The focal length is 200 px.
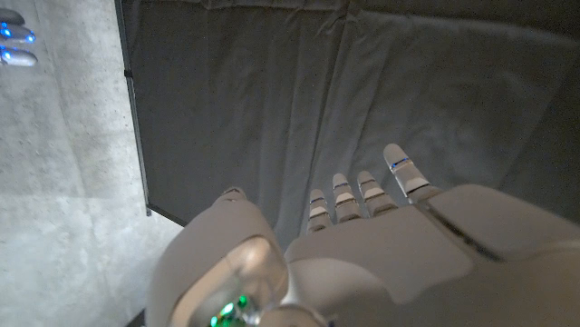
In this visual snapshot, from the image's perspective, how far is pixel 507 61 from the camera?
0.38 meters

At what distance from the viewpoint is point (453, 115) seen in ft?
1.41

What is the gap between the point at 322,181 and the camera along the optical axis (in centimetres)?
57.3

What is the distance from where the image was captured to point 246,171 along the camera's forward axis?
0.66 metres

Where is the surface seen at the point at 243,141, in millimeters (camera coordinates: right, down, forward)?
(-149, -93, 633)

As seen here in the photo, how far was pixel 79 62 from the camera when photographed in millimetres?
685

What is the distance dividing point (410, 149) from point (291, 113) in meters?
0.31

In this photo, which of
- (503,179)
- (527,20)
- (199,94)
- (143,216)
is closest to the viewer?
(527,20)

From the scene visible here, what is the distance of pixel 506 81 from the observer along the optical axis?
0.39 m

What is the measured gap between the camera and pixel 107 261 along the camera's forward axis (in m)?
0.96

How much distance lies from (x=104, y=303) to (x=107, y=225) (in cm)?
41.0

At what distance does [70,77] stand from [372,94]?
0.97 metres

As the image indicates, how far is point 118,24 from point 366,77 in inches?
33.27

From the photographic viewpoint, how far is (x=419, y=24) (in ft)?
1.34

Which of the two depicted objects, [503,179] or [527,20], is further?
[503,179]

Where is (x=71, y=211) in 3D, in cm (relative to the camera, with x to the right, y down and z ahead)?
(-85.4, 13.5, 78.1)

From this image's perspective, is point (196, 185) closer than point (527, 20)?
No

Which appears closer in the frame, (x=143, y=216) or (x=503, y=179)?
(x=503, y=179)

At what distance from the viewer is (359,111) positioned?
487 mm

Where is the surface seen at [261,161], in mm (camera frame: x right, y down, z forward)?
(-92, -35, 630)

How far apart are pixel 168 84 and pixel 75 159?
45.1 centimetres

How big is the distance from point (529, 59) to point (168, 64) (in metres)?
0.91

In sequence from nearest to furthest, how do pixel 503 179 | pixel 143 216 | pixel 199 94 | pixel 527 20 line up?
pixel 527 20
pixel 503 179
pixel 199 94
pixel 143 216
